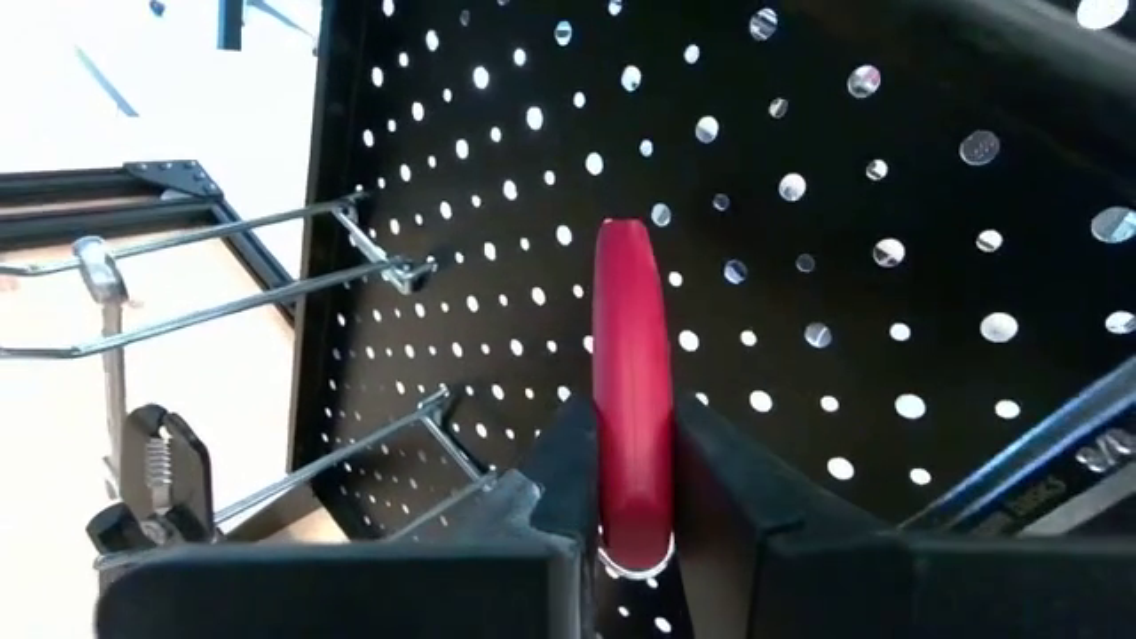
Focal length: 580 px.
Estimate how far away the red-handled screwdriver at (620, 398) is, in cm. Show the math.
True size: about 1.3 cm
Edge pixels: (593, 400), (671, 397)
Size in pixels = sqrt((671 - 593)^2 + (400 - 397)^2) = 78 px
Distance from the camera = focal length * true size / size in pixels = 580 * 1.3 / 78 = 9.7 cm
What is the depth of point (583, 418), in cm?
9.3
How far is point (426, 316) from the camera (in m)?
0.24
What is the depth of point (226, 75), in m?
0.79
